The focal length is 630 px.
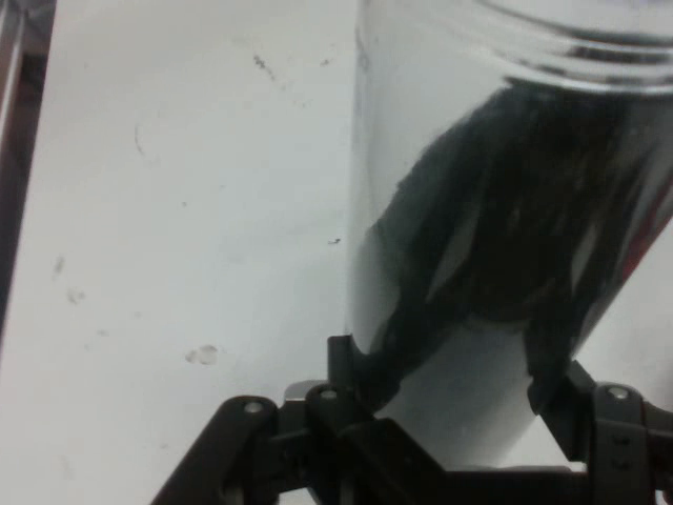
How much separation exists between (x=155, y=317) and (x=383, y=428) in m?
0.322

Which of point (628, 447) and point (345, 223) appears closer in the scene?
point (628, 447)

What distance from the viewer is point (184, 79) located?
53.5 cm

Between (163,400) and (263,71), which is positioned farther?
(263,71)

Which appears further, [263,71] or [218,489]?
[263,71]

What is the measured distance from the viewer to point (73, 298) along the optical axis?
0.447 metres

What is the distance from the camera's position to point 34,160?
0.547 m

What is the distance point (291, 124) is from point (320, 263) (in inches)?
4.93

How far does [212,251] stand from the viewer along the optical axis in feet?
1.394

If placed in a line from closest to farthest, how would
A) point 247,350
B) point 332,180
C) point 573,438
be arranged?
point 573,438, point 247,350, point 332,180

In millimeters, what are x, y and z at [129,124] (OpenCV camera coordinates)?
(-171, -105, 528)

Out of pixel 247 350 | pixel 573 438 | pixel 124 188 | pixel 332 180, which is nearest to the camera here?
pixel 573 438

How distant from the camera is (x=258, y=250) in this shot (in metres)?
0.412

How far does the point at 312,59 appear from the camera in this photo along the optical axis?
1.612 feet

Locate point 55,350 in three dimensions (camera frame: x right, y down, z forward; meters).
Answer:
(-0.187, 0.066, 0.426)

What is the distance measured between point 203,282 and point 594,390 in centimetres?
30.8

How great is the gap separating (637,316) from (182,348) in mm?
255

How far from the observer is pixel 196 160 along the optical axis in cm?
47.8

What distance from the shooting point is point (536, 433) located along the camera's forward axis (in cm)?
29.8

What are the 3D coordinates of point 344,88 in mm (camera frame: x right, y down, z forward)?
(5, -118, 462)

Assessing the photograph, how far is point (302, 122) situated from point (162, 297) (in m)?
0.158

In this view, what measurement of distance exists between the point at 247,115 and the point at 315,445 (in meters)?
0.385

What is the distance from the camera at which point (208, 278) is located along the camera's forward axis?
414mm
